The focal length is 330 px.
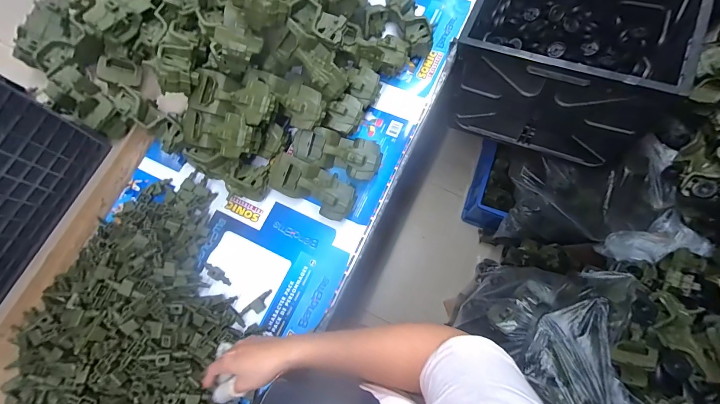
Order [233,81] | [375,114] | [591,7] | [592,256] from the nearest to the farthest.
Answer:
[233,81] → [375,114] → [591,7] → [592,256]

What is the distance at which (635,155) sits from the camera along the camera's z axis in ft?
3.11

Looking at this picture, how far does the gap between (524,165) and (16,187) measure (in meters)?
1.20

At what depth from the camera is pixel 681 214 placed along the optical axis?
2.866 feet

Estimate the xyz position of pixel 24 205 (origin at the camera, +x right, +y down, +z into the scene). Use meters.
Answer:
(-0.605, 0.006, 0.605)

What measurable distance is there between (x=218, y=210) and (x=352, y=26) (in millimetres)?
481

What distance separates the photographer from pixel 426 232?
1.45m

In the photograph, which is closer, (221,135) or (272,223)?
(221,135)

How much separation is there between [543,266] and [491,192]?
0.30m

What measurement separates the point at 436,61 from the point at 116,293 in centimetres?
79.7

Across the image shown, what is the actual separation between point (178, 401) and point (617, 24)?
1.34m

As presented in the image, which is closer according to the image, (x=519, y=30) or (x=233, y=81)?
(x=233, y=81)

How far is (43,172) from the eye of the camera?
609 millimetres

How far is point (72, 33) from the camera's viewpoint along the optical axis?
77.8cm

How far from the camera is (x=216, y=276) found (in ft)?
2.09

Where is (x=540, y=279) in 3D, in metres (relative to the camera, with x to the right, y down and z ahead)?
(0.584, 0.250, 1.083)

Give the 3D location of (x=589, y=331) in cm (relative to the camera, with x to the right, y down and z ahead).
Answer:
(49.3, 27.9, 71.9)

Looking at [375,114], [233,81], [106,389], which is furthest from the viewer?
[375,114]

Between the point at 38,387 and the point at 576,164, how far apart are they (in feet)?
4.22

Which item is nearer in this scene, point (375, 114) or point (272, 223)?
point (272, 223)

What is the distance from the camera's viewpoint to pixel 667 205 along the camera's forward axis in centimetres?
89.8

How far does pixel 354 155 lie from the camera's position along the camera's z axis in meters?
0.64

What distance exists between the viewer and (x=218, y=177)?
0.68m
